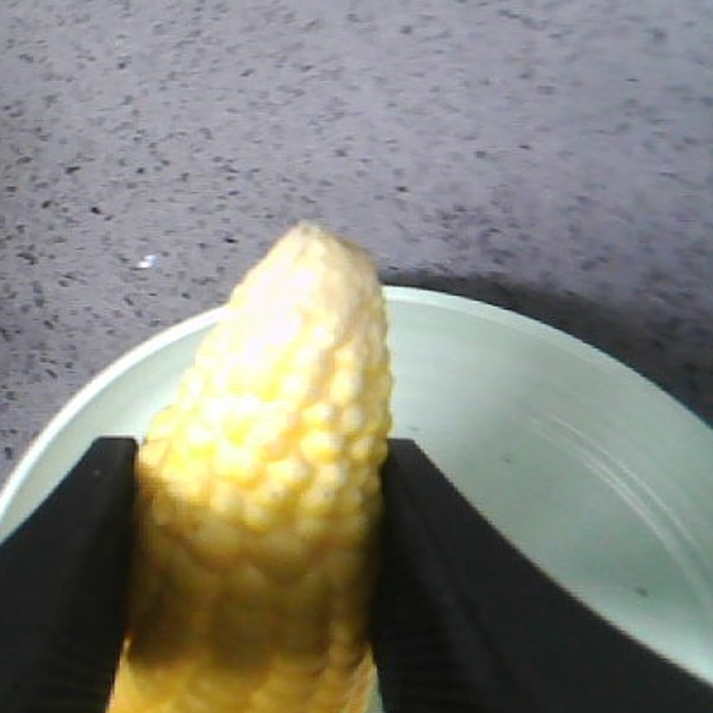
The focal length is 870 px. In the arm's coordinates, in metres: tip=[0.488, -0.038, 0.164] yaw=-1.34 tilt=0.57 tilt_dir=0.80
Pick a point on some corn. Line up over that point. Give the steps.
Corn: at (256, 514)
Spot straight below the gripper: (258, 503)
Gap right in the picture ≈ 0.007 m
Gap up in the picture ≈ 0.002 m
Picture right, in the arm's axes = (cos(yaw), sin(yaw)) = (cos(-1.34), sin(-1.34)) = (0.229, -0.973)
Picture up, in the arm's axes = (-sin(yaw), cos(yaw)) = (0.973, 0.229)
Move = gap right × picture right + gap up × picture up = 0.007 × (0.229, -0.973) + 0.002 × (0.973, 0.229) = (0.004, -0.006) m
Target = tip + move = (0.488, -0.038) + (0.004, -0.006) = (0.492, -0.044) m
Distance to move = √(0.004² + (-0.006)²) = 0.007 m
Lined up to begin with (within 0.02 m)? 0.007 < 0.02, so yes
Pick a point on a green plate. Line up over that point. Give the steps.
Green plate: at (594, 470)
Spot straight below the gripper: (258, 503)
Gap right in the picture ≈ 0.048 m
Gap up in the picture ≈ 0.000 m
Picture right, in the arm's axes = (cos(yaw), sin(yaw)) = (cos(-1.34), sin(-1.34)) = (0.229, -0.973)
Picture up, in the arm's axes = (-sin(yaw), cos(yaw)) = (0.973, 0.229)
Move = gap right × picture right + gap up × picture up = 0.048 × (0.229, -0.973) + 0.000 × (0.973, 0.229) = (0.011, -0.047) m
Target = tip + move = (0.488, -0.038) + (0.011, -0.047) = (0.499, -0.085) m
Distance to move = √(0.011² + (-0.047)²) = 0.048 m
Lined up to begin with (within 0.02 m)? 0.048 ≥ 0.02, so no
